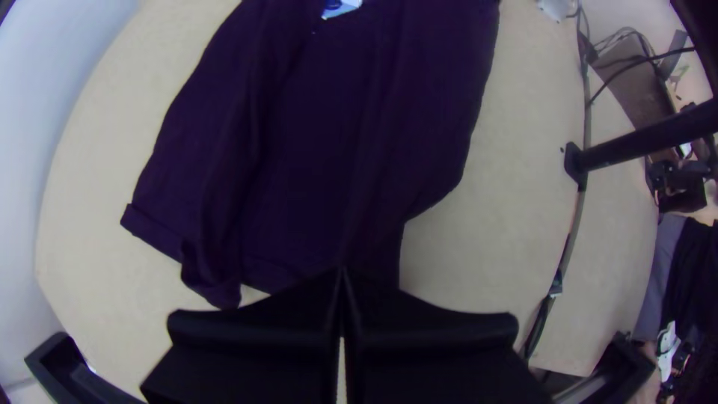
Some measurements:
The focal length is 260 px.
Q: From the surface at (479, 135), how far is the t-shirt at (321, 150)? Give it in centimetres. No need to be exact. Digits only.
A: 16
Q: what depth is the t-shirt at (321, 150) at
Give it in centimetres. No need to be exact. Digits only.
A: 22
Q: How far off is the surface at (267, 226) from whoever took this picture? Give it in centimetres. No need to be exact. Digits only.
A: 22
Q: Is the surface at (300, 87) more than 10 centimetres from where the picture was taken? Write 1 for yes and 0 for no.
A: 1
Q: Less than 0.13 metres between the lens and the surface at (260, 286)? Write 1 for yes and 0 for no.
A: 0
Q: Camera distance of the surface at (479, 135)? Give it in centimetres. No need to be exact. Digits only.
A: 23
